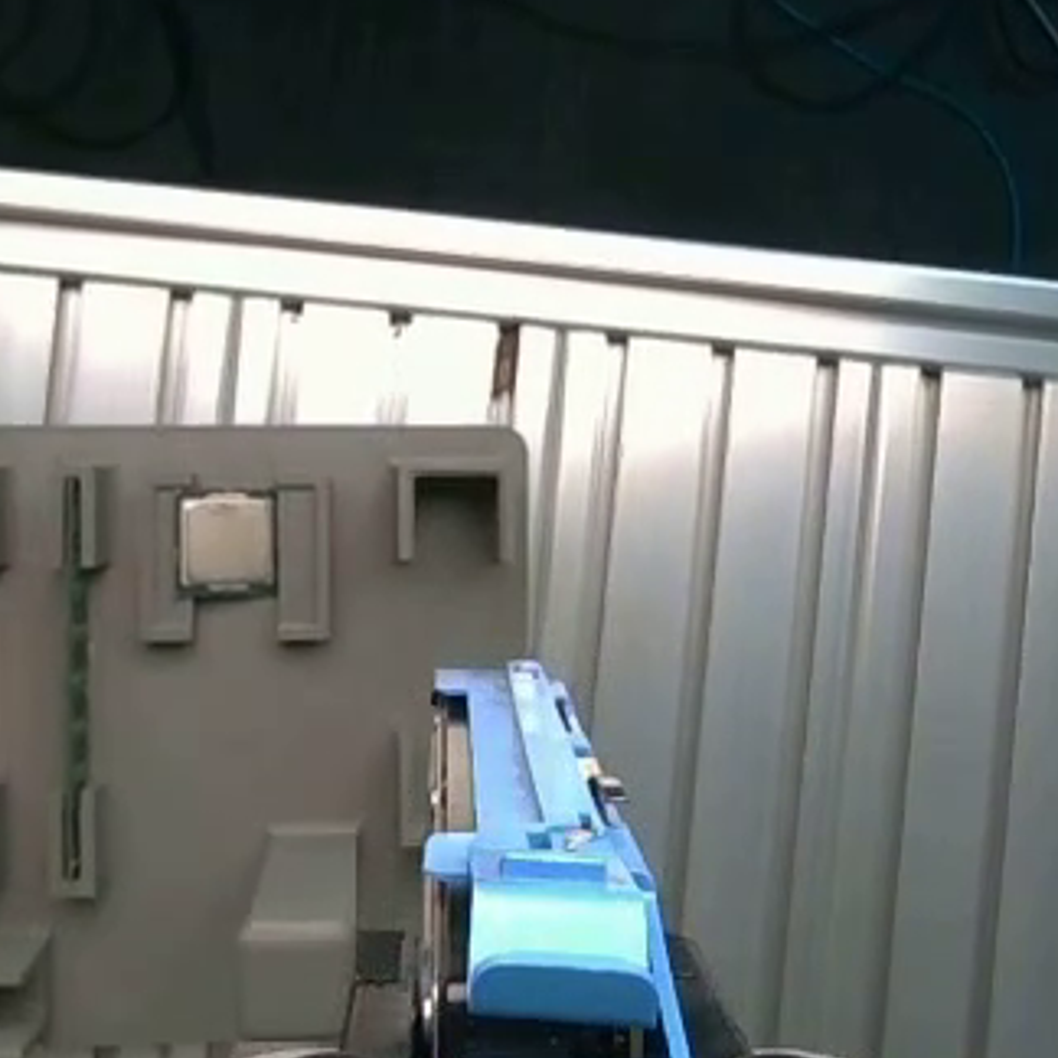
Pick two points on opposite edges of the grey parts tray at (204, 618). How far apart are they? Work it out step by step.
Real size ≈ 21.7 cm
Edges: (226, 429), (226, 1040)
Apparent size = 1040 - 429 = 611 px
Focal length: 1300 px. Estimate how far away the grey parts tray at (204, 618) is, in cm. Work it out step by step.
Depth = focal length × real size / apparent size = 1300 × 21.7 / 611 = 46.2 cm
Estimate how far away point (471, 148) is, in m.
1.32
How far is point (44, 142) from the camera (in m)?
1.30
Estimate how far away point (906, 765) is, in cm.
48.1
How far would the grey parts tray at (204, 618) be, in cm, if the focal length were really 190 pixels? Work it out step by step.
Depth = focal length × real size / apparent size = 190 × 21.7 / 611 = 6.7 cm
